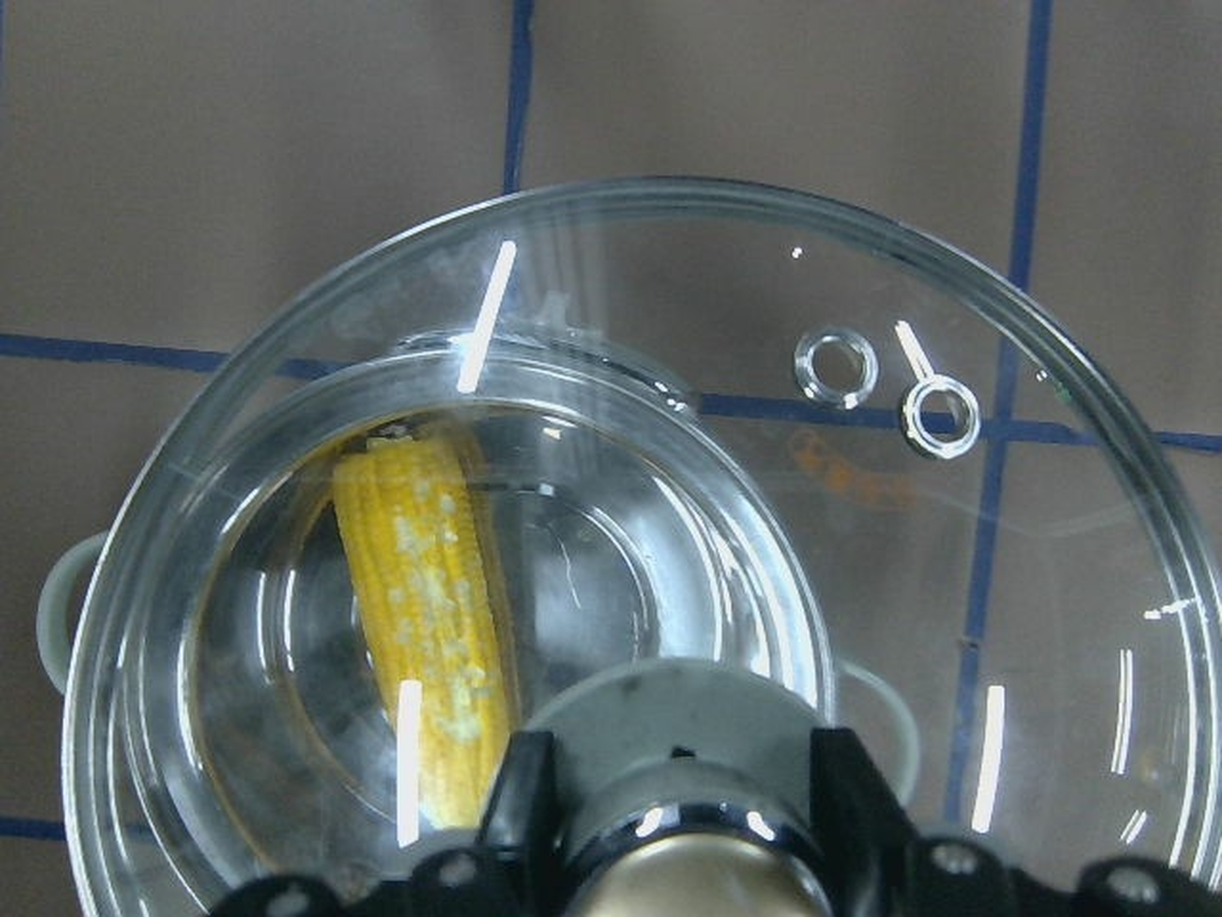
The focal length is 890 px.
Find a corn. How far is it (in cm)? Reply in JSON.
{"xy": [405, 514], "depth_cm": 30.3}
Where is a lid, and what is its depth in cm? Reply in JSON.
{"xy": [757, 430], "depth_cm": 43.0}
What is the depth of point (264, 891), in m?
0.103
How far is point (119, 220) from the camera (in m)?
0.417
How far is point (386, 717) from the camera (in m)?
0.298
